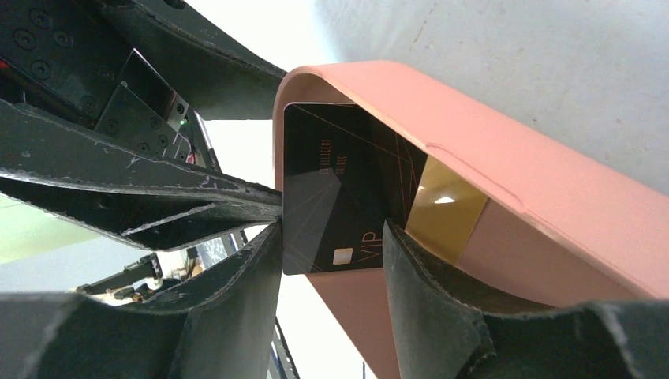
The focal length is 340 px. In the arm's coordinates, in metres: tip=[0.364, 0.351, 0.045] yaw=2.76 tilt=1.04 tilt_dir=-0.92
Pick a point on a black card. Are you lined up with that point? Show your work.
Black card: pixel (339, 181)
Going straight down, the gripper lands at: (333, 228)
Error right in the image ≈ 0.007 m
Error up in the image ≈ 0.025 m
Image right, in the arm's axes = (cos(yaw), sin(yaw)) = (cos(2.76), sin(2.76)) = (-0.928, 0.372)
Image up, in the arm's axes = (-sin(yaw), cos(yaw)) = (-0.372, -0.928)
Move = error right × image right + error up × image up = 0.007 × (-0.928, 0.372) + 0.025 × (-0.372, -0.928) = (-0.016, -0.021) m
Goal = tip + move = (0.364, 0.351) + (-0.016, -0.021) = (0.348, 0.330) m
Distance to move = √((-0.016)² + (-0.021)²) = 0.026 m
Lined up (within 0.02 m)? 0.026 ≥ 0.02, so no
